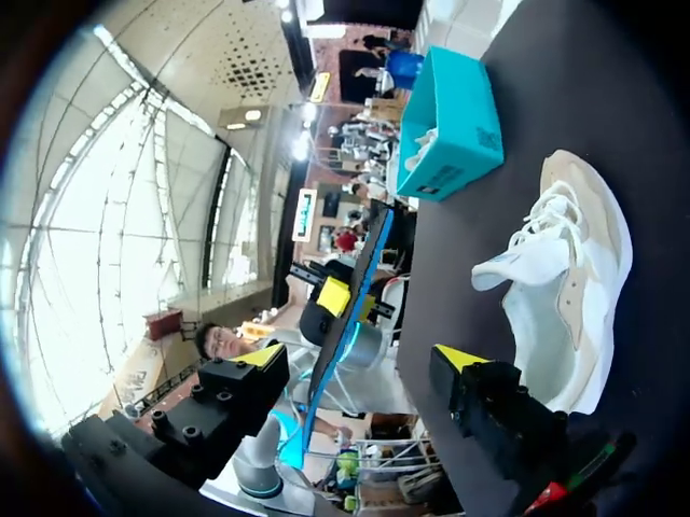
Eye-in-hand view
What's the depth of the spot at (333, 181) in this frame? 665.3 cm.
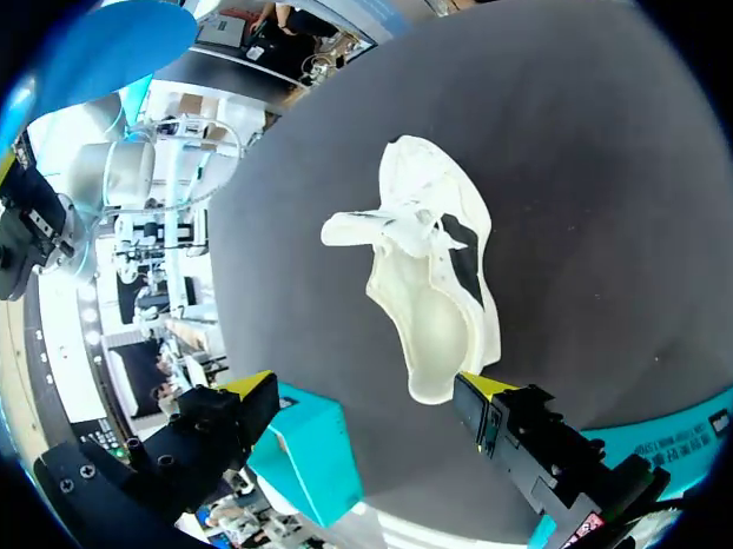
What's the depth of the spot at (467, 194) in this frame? 23.4 cm.
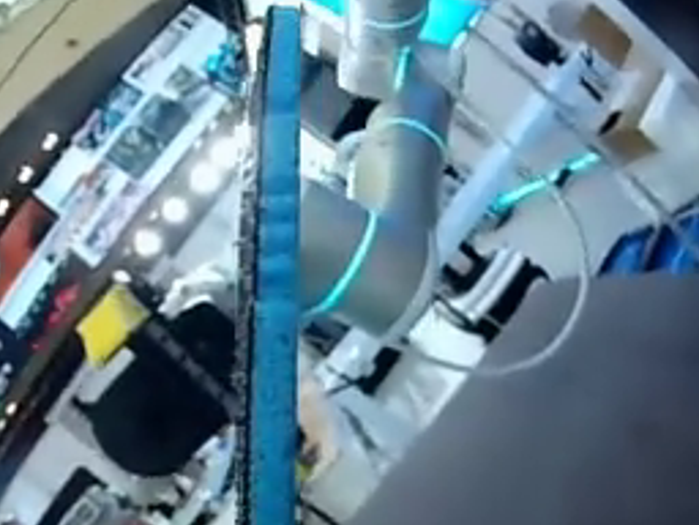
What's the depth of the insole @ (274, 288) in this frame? 8.7 cm.
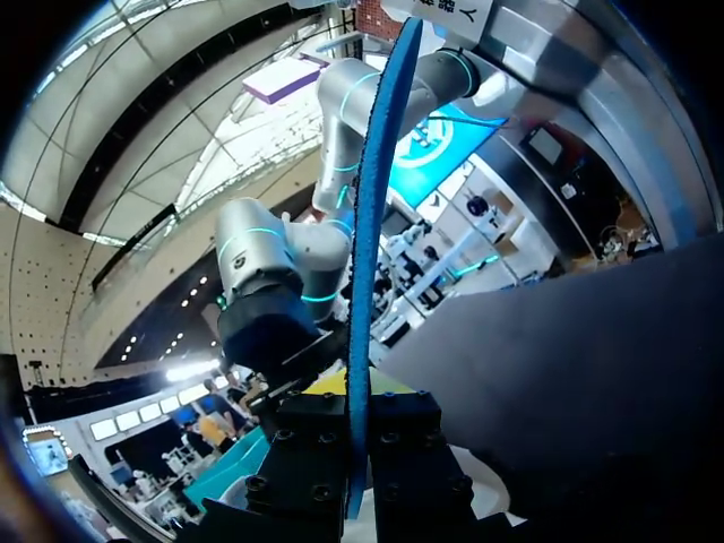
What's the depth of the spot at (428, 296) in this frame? 320.6 cm.
